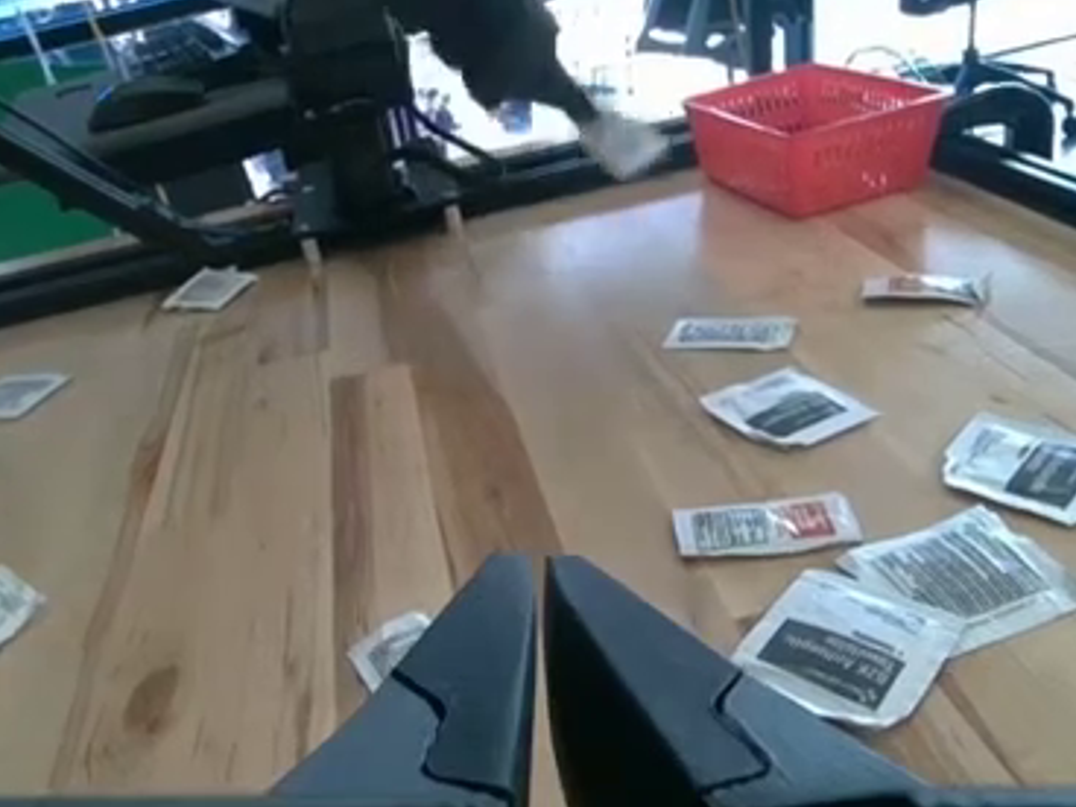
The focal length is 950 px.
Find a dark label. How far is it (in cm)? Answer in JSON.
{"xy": [811, 650], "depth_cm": 28.6}
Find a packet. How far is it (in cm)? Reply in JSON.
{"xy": [1059, 475], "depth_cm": 33.4}
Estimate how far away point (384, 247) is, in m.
0.690
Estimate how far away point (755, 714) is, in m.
0.068
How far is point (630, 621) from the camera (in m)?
0.086
